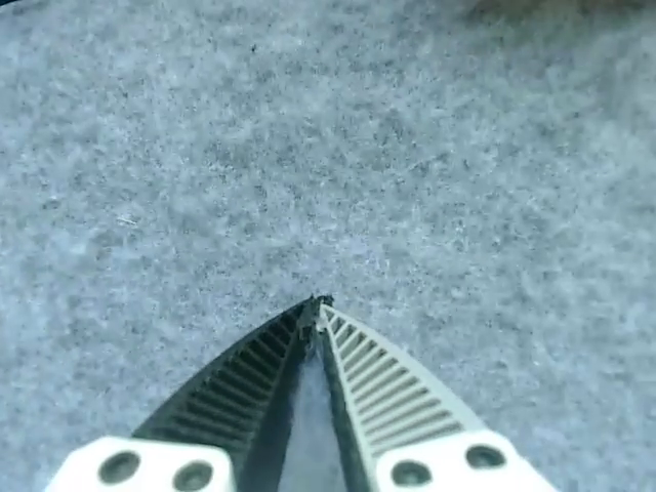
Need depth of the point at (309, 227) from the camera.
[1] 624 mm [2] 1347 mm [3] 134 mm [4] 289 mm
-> 3
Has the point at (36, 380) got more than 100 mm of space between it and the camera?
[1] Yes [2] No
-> 1
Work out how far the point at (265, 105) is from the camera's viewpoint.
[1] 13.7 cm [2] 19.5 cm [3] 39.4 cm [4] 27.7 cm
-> 1
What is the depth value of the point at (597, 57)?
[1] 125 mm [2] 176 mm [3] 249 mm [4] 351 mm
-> 1
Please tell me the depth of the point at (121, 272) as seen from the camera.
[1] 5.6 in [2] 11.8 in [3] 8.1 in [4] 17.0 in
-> 1
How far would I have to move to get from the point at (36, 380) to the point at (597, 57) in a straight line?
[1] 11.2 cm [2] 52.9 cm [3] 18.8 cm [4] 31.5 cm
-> 3
